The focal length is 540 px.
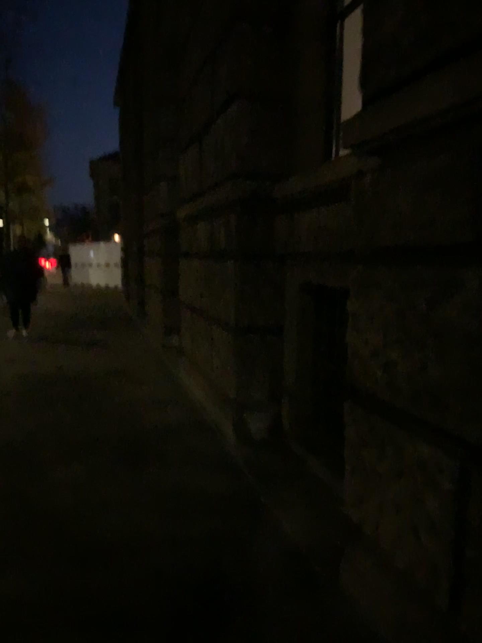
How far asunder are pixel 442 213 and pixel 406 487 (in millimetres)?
829

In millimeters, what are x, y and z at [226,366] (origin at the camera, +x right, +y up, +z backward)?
(-108, -400, -4121)

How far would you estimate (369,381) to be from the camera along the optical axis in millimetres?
1878

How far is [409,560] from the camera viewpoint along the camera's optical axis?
1670 mm

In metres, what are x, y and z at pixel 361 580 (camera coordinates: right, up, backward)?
(0.44, -0.96, -1.95)

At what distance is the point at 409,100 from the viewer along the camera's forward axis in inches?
61.1

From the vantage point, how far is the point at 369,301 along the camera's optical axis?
74.0 inches

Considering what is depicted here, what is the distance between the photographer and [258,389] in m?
3.72

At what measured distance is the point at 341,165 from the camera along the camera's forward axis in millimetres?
2605

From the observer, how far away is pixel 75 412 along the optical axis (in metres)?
4.48

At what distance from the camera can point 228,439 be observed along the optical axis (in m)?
3.81

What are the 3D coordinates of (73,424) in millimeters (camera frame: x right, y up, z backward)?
(-1289, -848, -4152)

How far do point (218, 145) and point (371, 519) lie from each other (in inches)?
116

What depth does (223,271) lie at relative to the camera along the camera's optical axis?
405 centimetres
